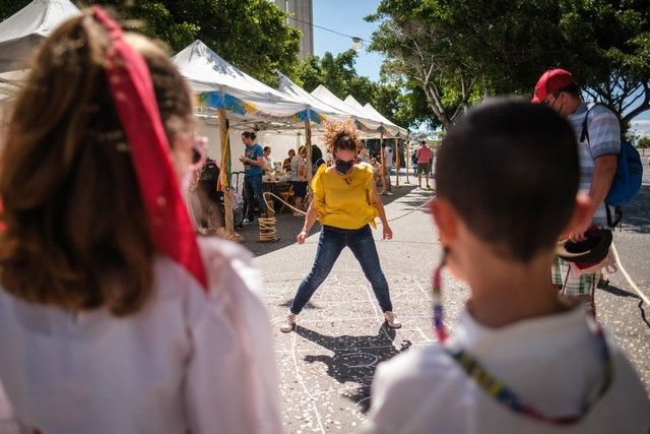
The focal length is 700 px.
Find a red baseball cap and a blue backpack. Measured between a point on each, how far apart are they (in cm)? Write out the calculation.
Red baseball cap: pixel (551, 83), depth ≈ 291.0 cm
Blue backpack: pixel (622, 175), depth ≈ 288.1 cm
Difference in the image plane ≈ 47.1 cm
Depth difference = 291.0 - 288.1 = 2.9 cm
Straight-line distance = √(difference in the image plane² + depth difference²) = √(47.1² + 2.9²) = 47.2 cm
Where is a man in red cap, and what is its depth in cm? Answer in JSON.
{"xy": [591, 164], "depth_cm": 291.2}
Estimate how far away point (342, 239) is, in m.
3.56
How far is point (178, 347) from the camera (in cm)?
147.2
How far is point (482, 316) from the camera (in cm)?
149.1
